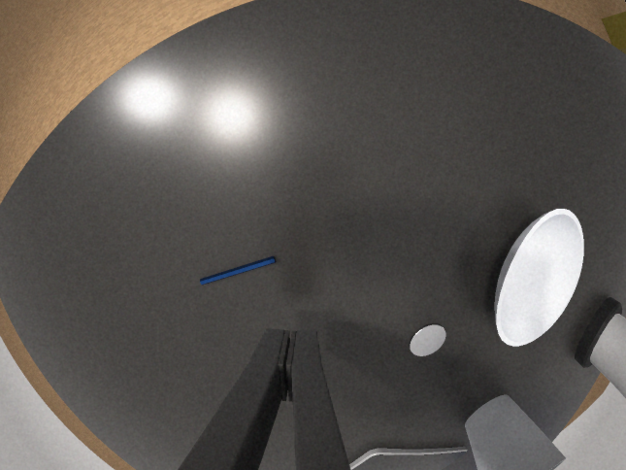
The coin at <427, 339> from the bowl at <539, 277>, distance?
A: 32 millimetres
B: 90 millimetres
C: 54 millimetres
B
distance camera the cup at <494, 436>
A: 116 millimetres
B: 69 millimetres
A
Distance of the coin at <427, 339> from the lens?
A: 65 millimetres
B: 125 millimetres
B
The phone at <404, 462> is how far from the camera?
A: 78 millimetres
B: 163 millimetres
B
